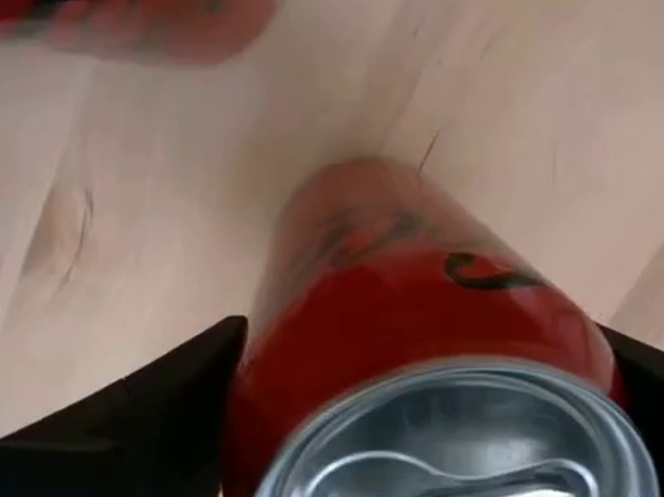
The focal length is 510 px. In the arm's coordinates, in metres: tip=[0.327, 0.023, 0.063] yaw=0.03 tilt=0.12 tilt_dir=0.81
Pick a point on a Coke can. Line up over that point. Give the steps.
Coke can: pixel (426, 393)
Spot straight below the gripper: (411, 333)
Error right in the image ≈ -0.006 m (measured in the arm's xy plane; from this camera angle, the point appears right of the landing spot)
Error up in the image ≈ 0.010 m (measured in the arm's xy plane; from this camera angle, the point appears below the landing spot)
Image right, in the arm's axes = (cos(yaw), sin(yaw)) = (cos(0.03), sin(0.03)) = (1.000, 0.030)
Image up, in the arm's axes = (-sin(yaw), cos(yaw)) = (-0.030, 1.000)
Move = error right * image right + error up * image up = -0.006 * (1.000, 0.030) + 0.010 * (-0.030, 1.000) = (-0.006, 0.010) m
New position = tip + move = (0.327, 0.023) + (-0.006, 0.010) = (0.321, 0.033) m
Length of the move = sqrt((-0.006)^2 + 0.010^2) = 0.012 m
Lined up before the move (within 0.02 m)? 0.012 < 0.02, so yes
